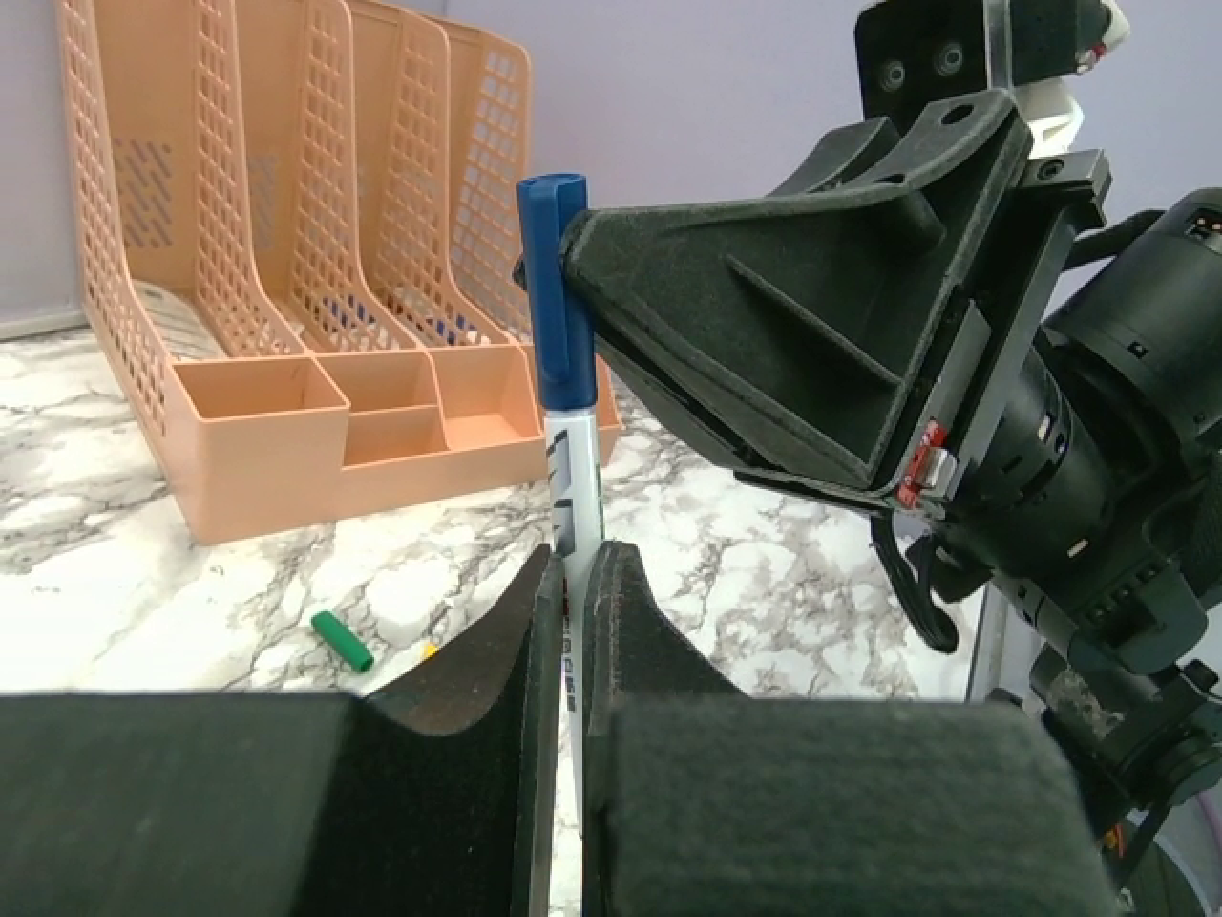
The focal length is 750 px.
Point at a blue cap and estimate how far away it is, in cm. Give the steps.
Position in the image: (548, 201)
Edge pixels: (551, 176), (563, 409)
Size in the image = sqrt((563 - 551)^2 + (409 - 176)^2) = 233 px
Physical size: about 4.0 cm
Distance from the camera = focal length * physical size / size in the image = 750 * 4.0 / 233 = 12.9 cm
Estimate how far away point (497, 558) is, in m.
0.505
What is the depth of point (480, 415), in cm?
60.2
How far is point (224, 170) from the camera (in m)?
0.545
